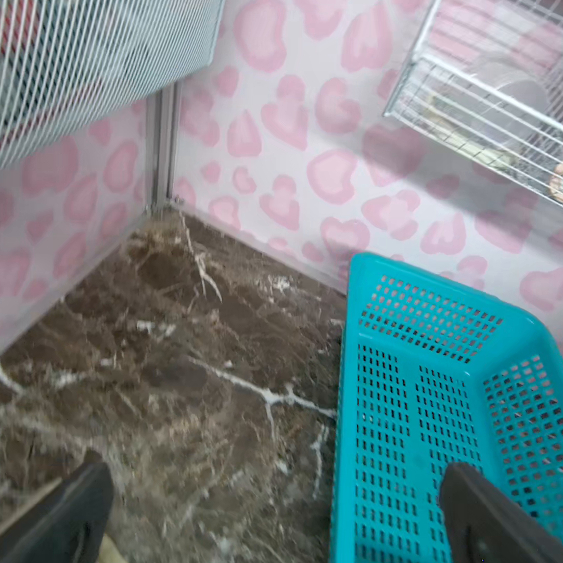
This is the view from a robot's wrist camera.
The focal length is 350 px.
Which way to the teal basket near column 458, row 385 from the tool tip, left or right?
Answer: To grasp the teal basket near column 458, row 385, the jaws have to slide right.
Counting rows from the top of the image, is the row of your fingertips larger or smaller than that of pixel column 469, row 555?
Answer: The row number is smaller for the fingertips.
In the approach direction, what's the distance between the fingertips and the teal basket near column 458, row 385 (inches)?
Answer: Looking down the gripper's axis, the fingertips are behind the teal basket near column 458, row 385 by 11.2 in.
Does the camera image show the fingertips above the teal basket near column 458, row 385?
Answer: No.
